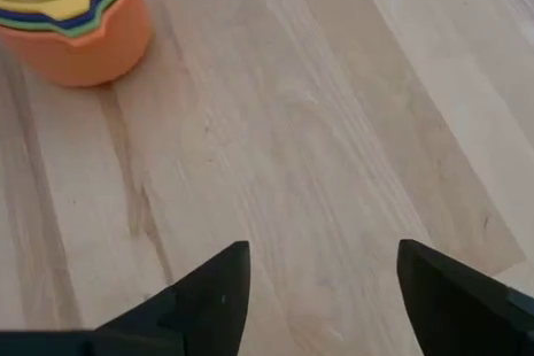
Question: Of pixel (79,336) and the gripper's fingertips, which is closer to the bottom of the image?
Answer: Pixel (79,336) is nearer the bottom of the image than the gripper's fingertips.

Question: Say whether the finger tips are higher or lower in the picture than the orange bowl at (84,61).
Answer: The finger tips are lower in the picture.

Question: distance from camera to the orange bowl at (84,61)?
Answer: Approximately 0.189 metres.

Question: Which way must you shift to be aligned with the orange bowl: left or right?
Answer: My answer: left.

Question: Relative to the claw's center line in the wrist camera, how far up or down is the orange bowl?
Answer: 0.052 metres up in the tool frame.

